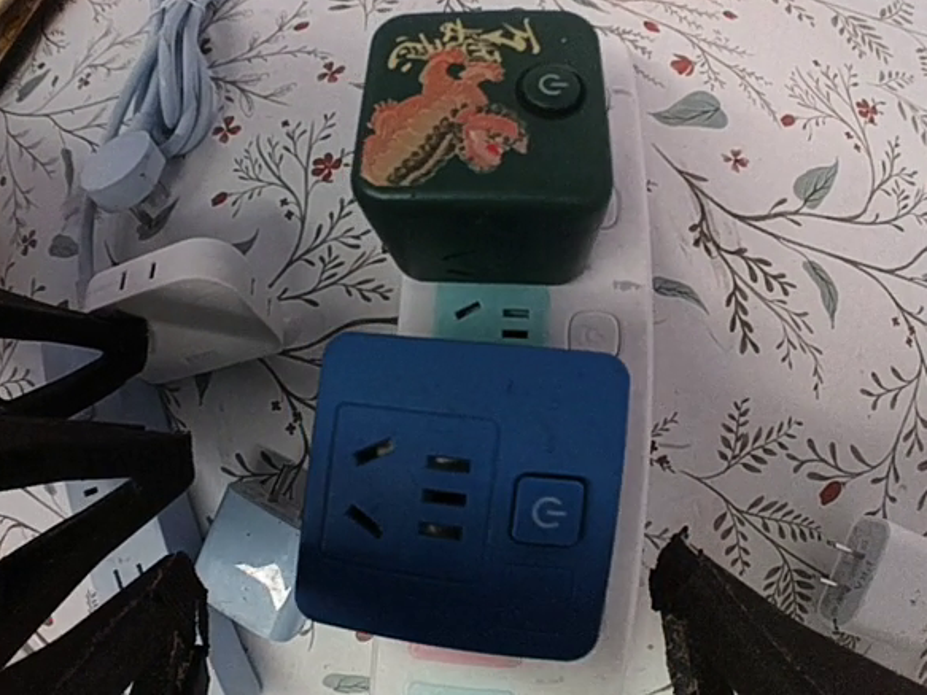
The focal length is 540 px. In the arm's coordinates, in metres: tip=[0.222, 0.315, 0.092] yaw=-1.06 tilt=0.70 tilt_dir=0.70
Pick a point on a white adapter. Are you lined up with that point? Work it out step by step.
White adapter: at (212, 314)
Going straight down, the gripper lands at: (427, 587)
Gap right in the image ≈ -0.077 m
Gap up in the image ≈ 0.069 m
Image right, in the arm's axes = (cos(yaw), sin(yaw)) = (cos(-1.06), sin(-1.06)) = (0.489, -0.872)
Image up, in the arm's axes = (-sin(yaw), cos(yaw)) = (0.872, 0.489)
Move = gap right × image right + gap up × image up = -0.077 × (0.489, -0.872) + 0.069 × (0.872, 0.489) = (0.023, 0.101) m
Goal = tip + move = (0.222, 0.315) + (0.023, 0.101) = (0.245, 0.416) m
Distance to move = √(0.023² + 0.101²) = 0.104 m
Lined up (within 0.02 m)? 0.104 ≥ 0.02, so no
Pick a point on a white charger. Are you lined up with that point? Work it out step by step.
White charger: at (854, 595)
Going straight down, the gripper lands at: (427, 587)
Gap right in the image ≈ 0.137 m
Gap up in the image ≈ -0.039 m
Image right, in the arm's axes = (cos(yaw), sin(yaw)) = (cos(-1.06), sin(-1.06)) = (0.489, -0.872)
Image up, in the arm's axes = (-sin(yaw), cos(yaw)) = (0.872, 0.489)
Move = gap right × image right + gap up × image up = 0.137 × (0.489, -0.872) + (-0.039) × (0.872, 0.489) = (0.033, -0.139) m
Goal = tip + move = (0.222, 0.315) + (0.033, -0.139) = (0.255, 0.176) m
Distance to move = √(0.033² + (-0.139)²) = 0.143 m
Lined up (within 0.02 m)? 0.143 ≥ 0.02, so no
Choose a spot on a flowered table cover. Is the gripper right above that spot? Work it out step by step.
Flowered table cover: at (784, 75)
Going straight down, the gripper lands at: (427, 587)
Gap right in the image ≈ 0.155 m
Gap up in the image ≈ 0.173 m
Image right, in the arm's axes = (cos(yaw), sin(yaw)) = (cos(-1.06), sin(-1.06)) = (0.489, -0.872)
Image up, in the arm's axes = (-sin(yaw), cos(yaw)) = (0.872, 0.489)
Move = gap right × image right + gap up × image up = 0.155 × (0.489, -0.872) + 0.173 × (0.872, 0.489) = (0.227, -0.051) m
Goal = tip + move = (0.222, 0.315) + (0.227, -0.051) = (0.449, 0.264) m
Distance to move = √(0.227² + (-0.051)²) = 0.233 m
Lined up (within 0.02 m)? 0.233 ≥ 0.02, so no
